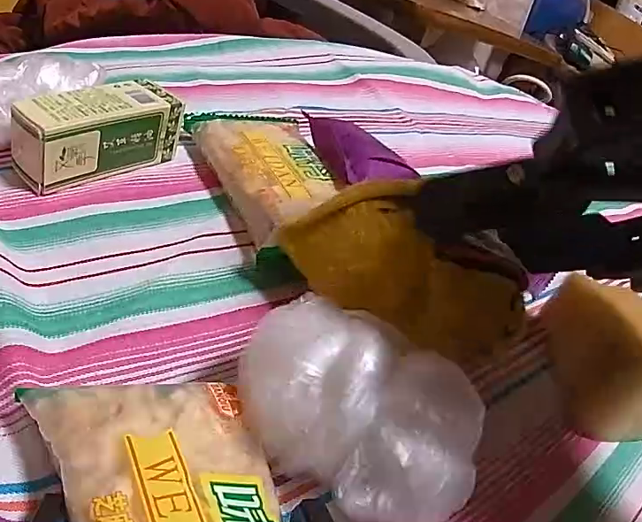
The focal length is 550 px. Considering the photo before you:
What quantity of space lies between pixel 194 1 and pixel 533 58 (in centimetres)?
90.4

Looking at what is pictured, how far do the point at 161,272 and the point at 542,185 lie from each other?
0.125 m

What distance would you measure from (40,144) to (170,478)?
0.142m

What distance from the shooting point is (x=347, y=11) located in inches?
29.22

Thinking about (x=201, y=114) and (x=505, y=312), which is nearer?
(x=505, y=312)

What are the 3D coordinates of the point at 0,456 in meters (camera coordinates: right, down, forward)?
(-0.074, 0.044, 0.105)

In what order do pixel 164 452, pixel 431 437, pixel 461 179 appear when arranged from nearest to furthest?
pixel 164 452, pixel 431 437, pixel 461 179

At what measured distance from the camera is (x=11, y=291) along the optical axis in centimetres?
14.0

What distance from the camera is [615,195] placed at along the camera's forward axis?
5.29 inches

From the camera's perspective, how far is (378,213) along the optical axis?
176 millimetres

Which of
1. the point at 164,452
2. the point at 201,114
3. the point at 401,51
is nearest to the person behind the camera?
the point at 164,452

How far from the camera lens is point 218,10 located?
0.406m

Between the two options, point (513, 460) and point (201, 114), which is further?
point (201, 114)

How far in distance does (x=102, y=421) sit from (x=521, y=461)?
5.36 inches

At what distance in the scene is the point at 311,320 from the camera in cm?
14.0

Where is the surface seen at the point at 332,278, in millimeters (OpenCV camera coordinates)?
(4, 5, 175)

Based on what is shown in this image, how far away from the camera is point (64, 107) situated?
197 millimetres

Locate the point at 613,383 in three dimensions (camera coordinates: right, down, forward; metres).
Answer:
(0.114, 0.039, 0.183)

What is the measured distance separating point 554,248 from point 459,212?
44 millimetres

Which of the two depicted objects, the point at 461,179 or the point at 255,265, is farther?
the point at 255,265

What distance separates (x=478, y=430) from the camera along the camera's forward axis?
13.9 cm

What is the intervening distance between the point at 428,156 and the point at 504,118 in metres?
0.198

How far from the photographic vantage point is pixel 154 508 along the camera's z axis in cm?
9.6
